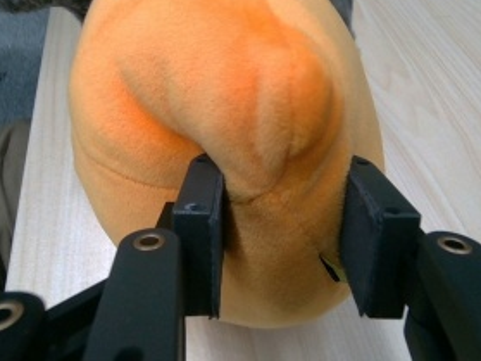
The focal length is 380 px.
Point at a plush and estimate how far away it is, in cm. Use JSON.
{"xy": [218, 69], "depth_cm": 7.6}
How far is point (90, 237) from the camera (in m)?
0.188
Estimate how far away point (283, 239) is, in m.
0.086
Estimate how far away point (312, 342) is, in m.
0.162
